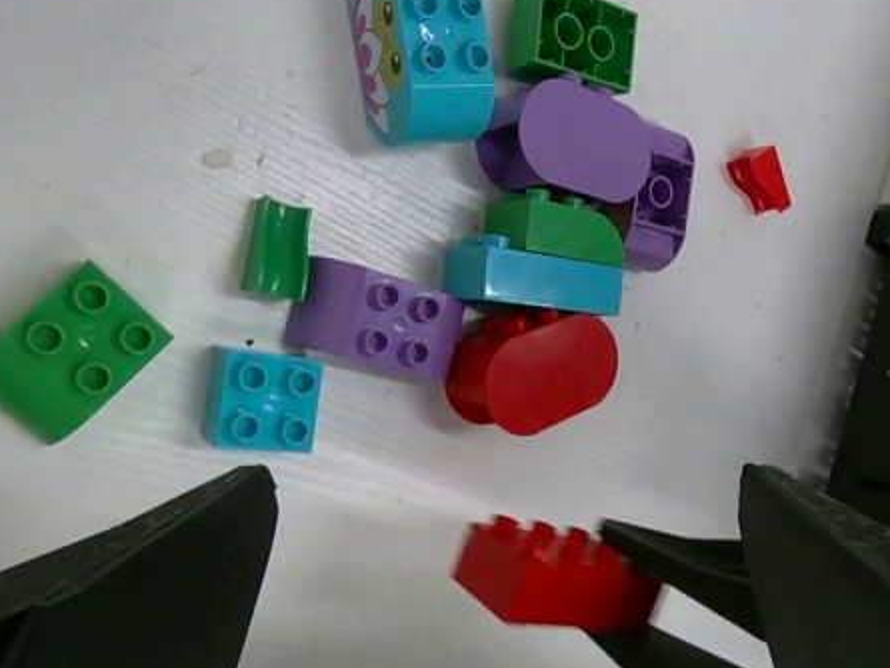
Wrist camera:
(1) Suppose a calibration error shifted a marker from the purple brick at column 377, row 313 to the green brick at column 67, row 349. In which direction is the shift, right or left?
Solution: left
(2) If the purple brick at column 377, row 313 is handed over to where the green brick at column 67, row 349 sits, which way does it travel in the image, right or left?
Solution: left
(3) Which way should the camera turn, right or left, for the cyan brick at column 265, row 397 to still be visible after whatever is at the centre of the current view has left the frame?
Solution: left
